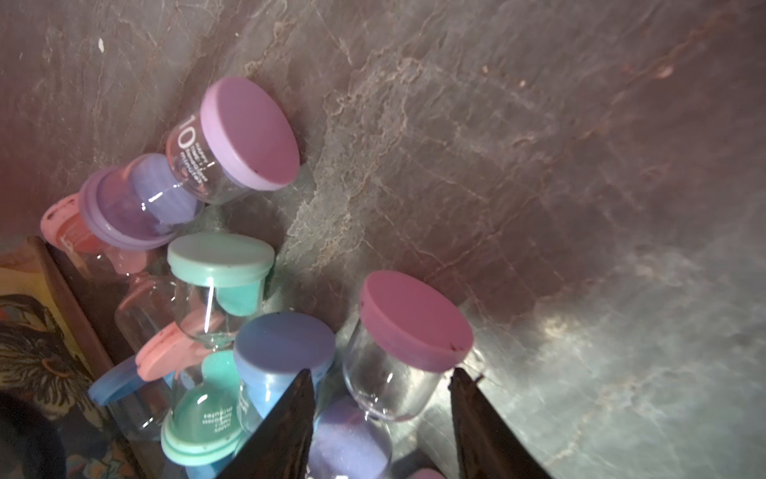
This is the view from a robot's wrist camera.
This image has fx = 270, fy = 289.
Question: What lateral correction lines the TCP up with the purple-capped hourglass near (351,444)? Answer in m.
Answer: 0.011 metres to the left.

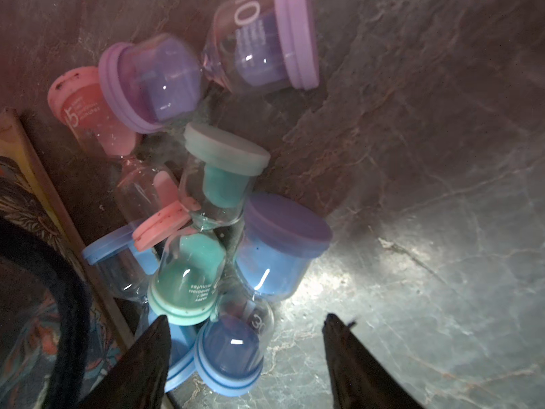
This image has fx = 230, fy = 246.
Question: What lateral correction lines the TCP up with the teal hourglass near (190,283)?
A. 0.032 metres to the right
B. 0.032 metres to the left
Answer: B

